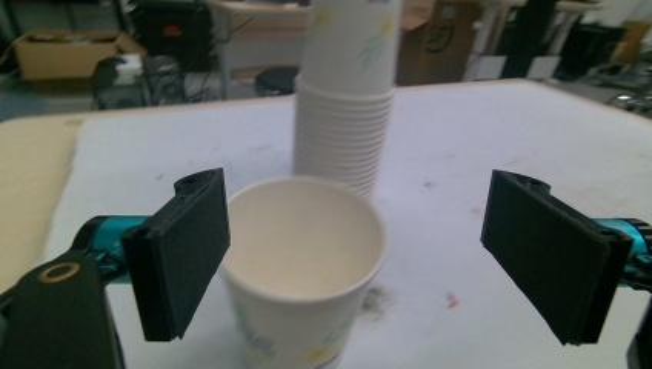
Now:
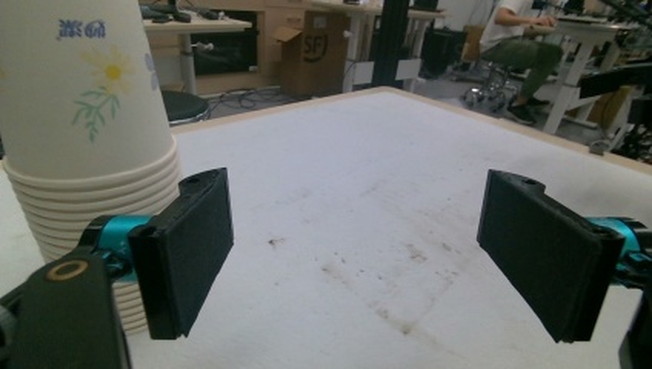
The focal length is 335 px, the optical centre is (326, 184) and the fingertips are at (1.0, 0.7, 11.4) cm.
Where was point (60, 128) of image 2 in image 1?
[349, 58]
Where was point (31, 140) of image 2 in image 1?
[326, 65]
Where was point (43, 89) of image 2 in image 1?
[349, 33]
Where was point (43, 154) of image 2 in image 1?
[331, 74]
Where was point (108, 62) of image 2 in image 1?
[386, 20]
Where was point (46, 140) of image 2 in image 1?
[337, 65]
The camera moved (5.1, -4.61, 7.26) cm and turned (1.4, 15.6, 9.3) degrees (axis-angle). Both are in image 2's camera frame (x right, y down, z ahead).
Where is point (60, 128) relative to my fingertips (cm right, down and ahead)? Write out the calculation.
In image 1: (349, 58)
Lens distortion: small
With the camera's turn undone = (349, 58) rotated by (-1.4, -15.6, -9.3) degrees = (237, 69)
Parallax in x = 237 - 60 = 177 px
Pixels from centre = 237 - 326 = -89 px
Depth = (focal length × move right - pixels from centre × move ahead) / parallax = (335 × 5.1 - (-89) × 7.26) / 177 = (1708.5 - (-646.14)) / 177 = 2354.64 / 177 = 13.3 cm
Right of the camera = (x - centre x) × depth / focal length = (60 - 326) × 13.3 / 335 = -10.6 cm
Down from the camera = (y - centre y) × depth / focal length = (128 - 184) × 13.3 / 335 = -2.2 cm
From the fingertips = (right, down, depth) - fingertips = (-10.6, -2.2, 13.3) - (1.0, 0.7, 11.4) = (-11.6, -2.9, 1.9) cm
Would the fingertips close on that exact spot? no
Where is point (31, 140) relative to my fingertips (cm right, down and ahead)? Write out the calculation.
In image 1: (326, 65)
Lens distortion: small
With the camera's turn undone = (326, 65) rotated by (-1.4, -15.6, -9.3) degrees = (214, 78)
Parallax in x = 214 - 31 = 183 px
Pixels from centre = 214 - 326 = -112 px
Depth = (focal length × move right - pixels from centre × move ahead) / parallax = (335 × 5.1 - (-112) × 7.26) / 183 = (1708.5 - (-813.12)) / 183 = 2521.62 / 183 = 13.8 cm
Right of the camera = (x - centre x) × depth / focal length = (31 - 326) × 13.8 / 335 = -12.2 cm
Down from the camera = (y - centre y) × depth / focal length = (140 - 184) × 13.8 / 335 = -1.8 cm
From the fingertips = (right, down, depth) - fingertips = (-12.2, -1.8, 13.8) - (1.0, 0.7, 11.4) = (-13.2, -2.5, 2.4) cm
Would the fingertips close on that exact spot? no
